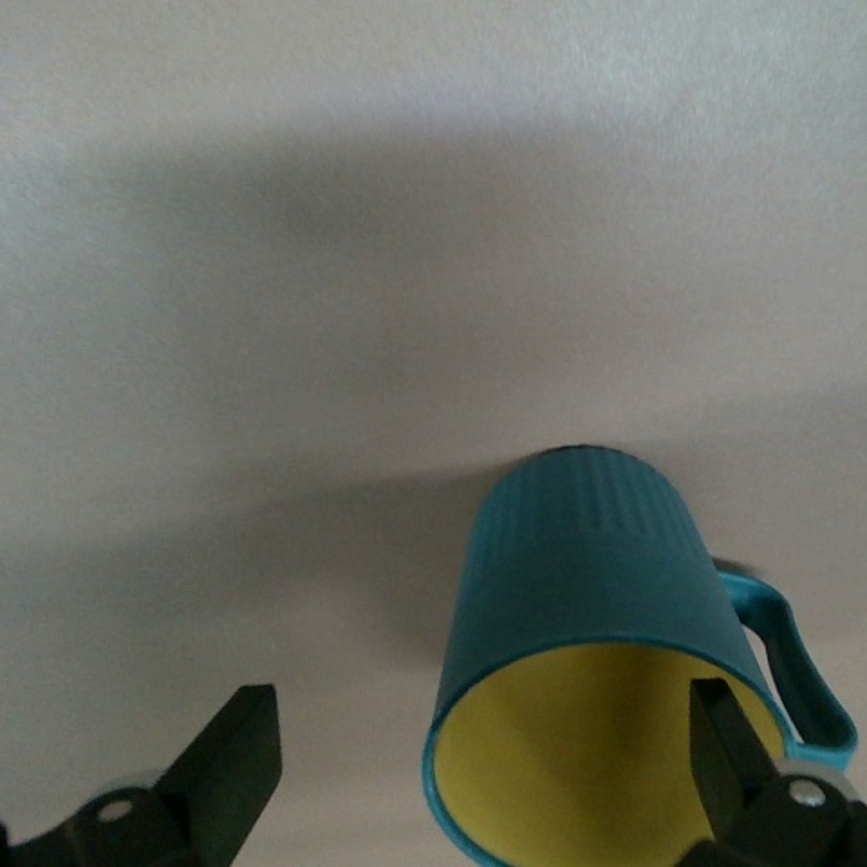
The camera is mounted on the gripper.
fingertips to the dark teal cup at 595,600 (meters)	0.036
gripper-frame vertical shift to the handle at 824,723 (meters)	down 0.021
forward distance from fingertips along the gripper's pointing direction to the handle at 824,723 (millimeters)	22
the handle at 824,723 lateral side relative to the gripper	right
